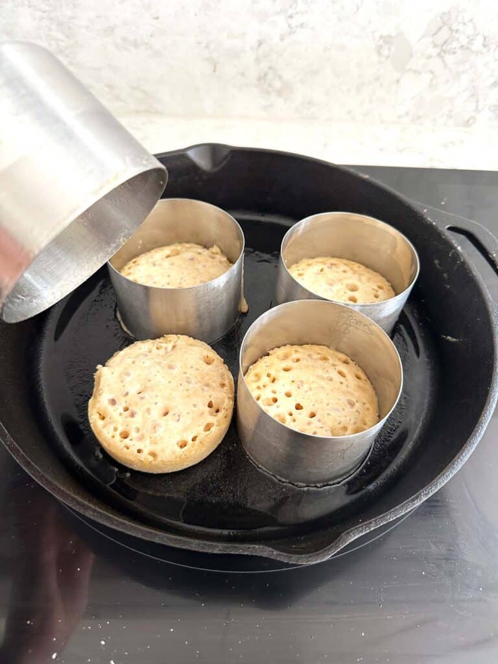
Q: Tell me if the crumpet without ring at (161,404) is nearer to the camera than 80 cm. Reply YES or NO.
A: YES.
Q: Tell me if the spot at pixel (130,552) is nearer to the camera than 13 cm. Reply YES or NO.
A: NO.
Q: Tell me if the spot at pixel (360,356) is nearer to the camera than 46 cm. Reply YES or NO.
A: YES.
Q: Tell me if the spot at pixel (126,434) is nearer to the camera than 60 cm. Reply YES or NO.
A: YES.
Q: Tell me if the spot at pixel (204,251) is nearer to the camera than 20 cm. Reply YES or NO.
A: NO.
